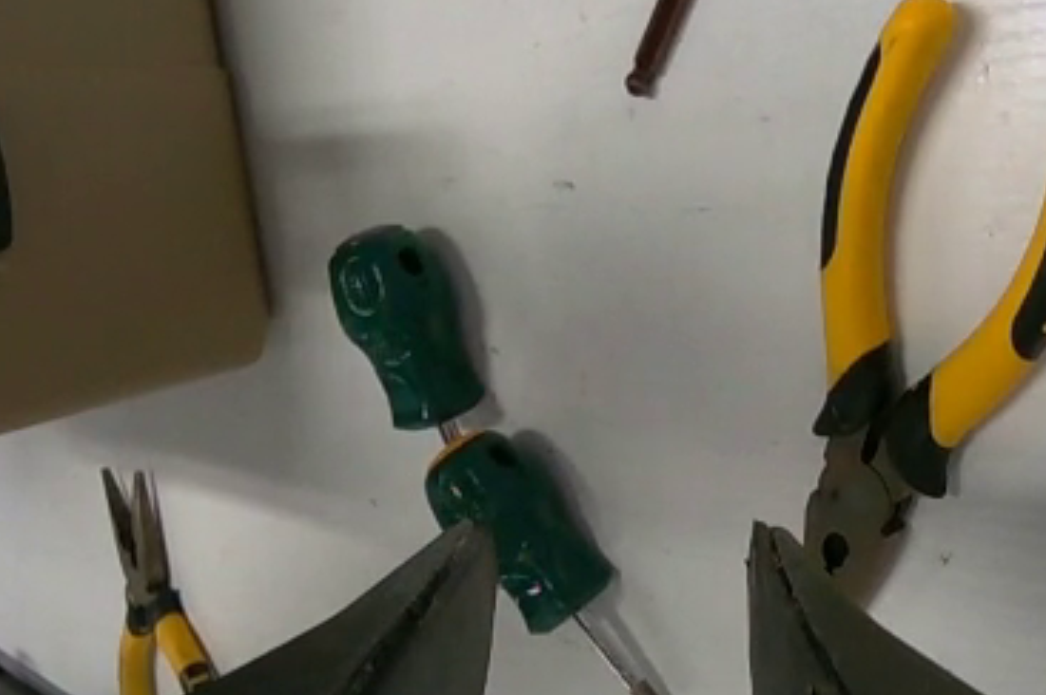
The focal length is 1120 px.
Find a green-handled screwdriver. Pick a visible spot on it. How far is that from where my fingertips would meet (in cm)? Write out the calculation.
Where the fingertips would meet: pixel (620, 548), depth ~ 14.9 cm
Green-handled screwdriver: pixel (391, 286), depth ~ 32.3 cm
Forward = object depth - fingertip depth = 32.3 - 14.9 = 17.4 cm
Right of the fingertips ~ -7.3 cm
Down from the fingertips ~ -5.7 cm
Distance = sqrt(forward**2 + right**2 + down**2) = sqrt(17.4**2 + (-7.3)**2 + (-5.7)**2) = 19.7 cm
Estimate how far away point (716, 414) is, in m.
0.29
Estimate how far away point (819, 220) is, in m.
0.26
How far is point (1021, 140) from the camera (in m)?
0.22
